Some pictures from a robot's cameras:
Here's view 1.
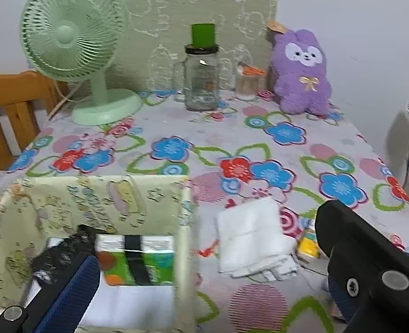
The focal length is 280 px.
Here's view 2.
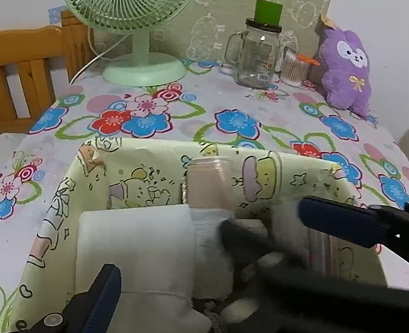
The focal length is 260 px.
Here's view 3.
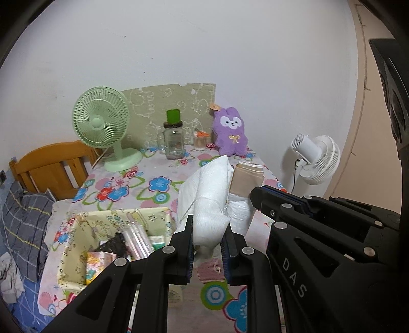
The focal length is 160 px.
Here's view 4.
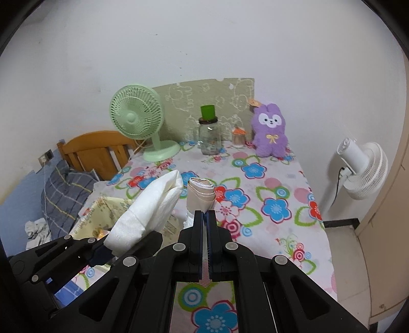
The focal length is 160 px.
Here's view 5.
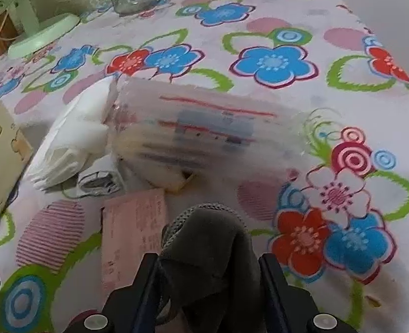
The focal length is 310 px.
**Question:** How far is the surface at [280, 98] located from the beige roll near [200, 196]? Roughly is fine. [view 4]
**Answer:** Approximately 63 cm.

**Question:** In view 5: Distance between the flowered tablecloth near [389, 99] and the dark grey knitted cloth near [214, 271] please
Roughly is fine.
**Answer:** Approximately 21 cm.

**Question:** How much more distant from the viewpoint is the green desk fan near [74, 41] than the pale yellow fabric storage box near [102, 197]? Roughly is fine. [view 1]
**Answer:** Approximately 15 cm.

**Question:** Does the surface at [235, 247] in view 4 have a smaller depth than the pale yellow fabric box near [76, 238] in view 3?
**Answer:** Yes.

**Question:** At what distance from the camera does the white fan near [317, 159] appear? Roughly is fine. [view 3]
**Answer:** Approximately 66 cm.

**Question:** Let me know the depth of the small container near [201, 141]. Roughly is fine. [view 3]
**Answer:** Approximately 64 cm.

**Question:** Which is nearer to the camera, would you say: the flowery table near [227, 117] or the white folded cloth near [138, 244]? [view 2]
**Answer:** The white folded cloth.

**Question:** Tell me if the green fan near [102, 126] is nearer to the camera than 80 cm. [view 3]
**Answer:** Yes.

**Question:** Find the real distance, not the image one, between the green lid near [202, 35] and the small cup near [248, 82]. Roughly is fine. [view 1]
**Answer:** Approximately 16 cm.

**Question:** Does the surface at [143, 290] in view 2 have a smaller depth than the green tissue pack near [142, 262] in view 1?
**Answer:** Yes.

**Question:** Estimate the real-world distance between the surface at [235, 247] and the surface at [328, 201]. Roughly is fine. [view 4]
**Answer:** Approximately 108 cm.

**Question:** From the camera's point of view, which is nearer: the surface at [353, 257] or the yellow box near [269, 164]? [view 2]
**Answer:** The surface at [353, 257].

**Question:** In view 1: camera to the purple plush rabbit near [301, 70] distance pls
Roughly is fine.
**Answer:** Approximately 56 cm.

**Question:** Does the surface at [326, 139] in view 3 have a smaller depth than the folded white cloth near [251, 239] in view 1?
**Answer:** No.

